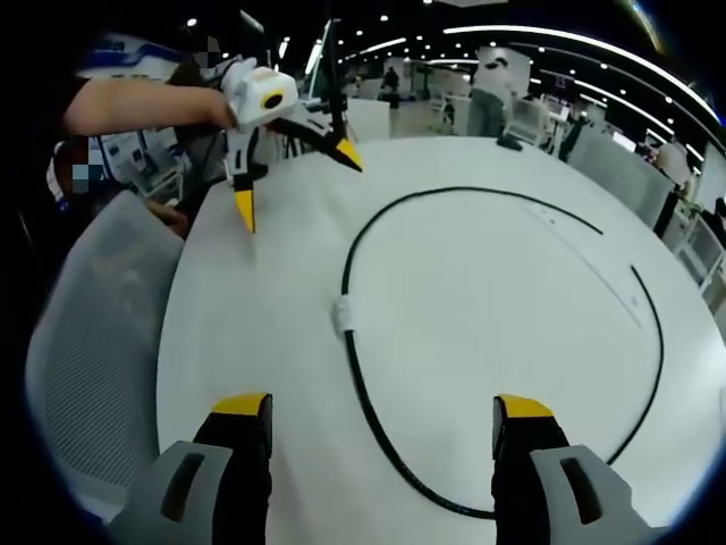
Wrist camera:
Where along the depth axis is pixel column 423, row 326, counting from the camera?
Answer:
~20.5 centimetres.
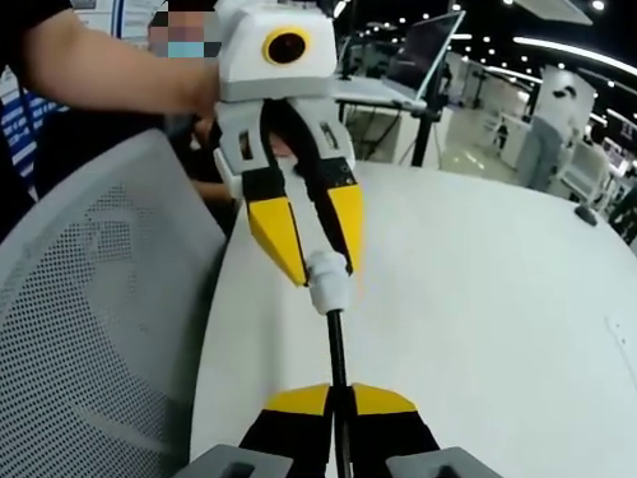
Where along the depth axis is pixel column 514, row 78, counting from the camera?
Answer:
~360.8 centimetres.
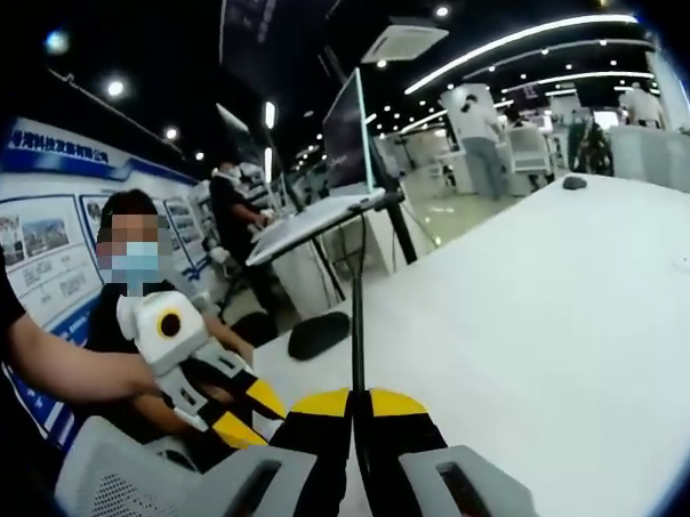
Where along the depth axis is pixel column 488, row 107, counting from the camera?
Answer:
~333.5 centimetres.
